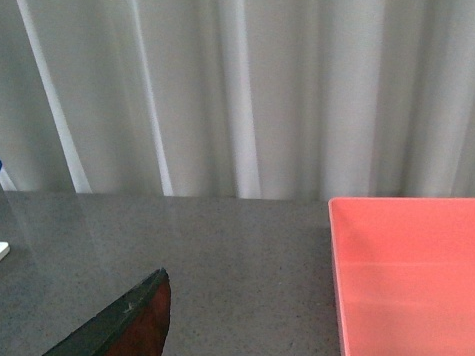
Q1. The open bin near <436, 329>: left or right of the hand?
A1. right

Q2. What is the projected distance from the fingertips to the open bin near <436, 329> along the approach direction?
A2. about 0.233 meters

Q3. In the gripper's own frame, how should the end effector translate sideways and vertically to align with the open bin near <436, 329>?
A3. right 0.148 meters; down 0.284 meters

